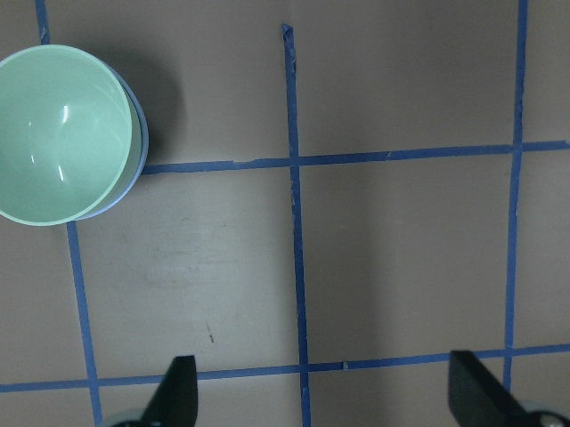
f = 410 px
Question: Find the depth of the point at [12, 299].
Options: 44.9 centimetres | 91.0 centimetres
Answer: 44.9 centimetres

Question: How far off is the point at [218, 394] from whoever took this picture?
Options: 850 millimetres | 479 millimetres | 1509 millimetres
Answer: 479 millimetres

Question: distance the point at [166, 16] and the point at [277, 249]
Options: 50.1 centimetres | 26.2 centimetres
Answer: 26.2 centimetres

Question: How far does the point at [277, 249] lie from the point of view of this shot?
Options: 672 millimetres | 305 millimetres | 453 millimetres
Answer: 453 millimetres

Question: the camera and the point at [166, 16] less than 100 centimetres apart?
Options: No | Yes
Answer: Yes

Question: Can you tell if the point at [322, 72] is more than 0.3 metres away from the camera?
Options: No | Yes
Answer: Yes

